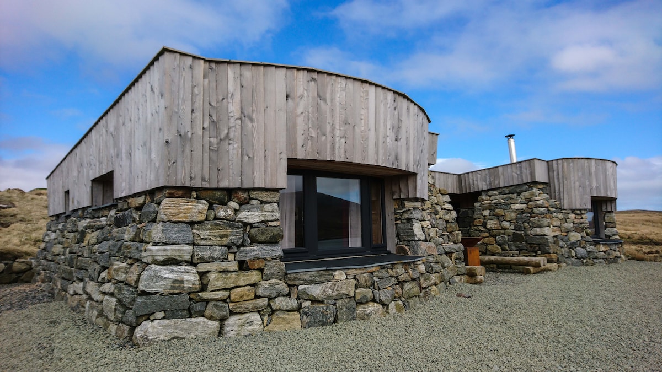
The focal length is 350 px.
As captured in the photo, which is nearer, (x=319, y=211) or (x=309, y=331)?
(x=309, y=331)

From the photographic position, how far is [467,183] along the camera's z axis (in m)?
11.4

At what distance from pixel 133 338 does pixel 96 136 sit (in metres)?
4.25

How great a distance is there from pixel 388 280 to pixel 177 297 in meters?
2.76

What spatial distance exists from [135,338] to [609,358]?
498 cm

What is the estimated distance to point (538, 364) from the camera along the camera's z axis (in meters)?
3.42

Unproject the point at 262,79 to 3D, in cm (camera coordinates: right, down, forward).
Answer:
(-88, -137, 445)

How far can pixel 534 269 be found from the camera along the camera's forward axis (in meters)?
8.52

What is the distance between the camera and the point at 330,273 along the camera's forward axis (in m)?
4.44

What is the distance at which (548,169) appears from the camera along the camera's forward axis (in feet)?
33.0

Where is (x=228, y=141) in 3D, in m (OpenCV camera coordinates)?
(-1.25, -0.54, 4.20)

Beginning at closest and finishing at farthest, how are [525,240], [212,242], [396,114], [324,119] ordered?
[212,242] → [324,119] → [396,114] → [525,240]

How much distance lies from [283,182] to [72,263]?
16.7 feet

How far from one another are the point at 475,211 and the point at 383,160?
262 inches

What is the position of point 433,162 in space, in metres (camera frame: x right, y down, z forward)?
(2.20, -0.51, 7.43)

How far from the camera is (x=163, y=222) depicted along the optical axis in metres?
3.84

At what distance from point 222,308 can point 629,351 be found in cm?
452

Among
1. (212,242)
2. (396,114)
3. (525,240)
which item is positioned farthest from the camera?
(525,240)

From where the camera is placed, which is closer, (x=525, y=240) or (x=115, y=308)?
(x=115, y=308)

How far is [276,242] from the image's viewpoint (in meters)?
4.24

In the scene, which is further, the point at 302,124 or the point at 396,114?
the point at 396,114

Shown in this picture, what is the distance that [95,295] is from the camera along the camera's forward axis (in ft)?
16.3

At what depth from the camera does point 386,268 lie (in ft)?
16.4
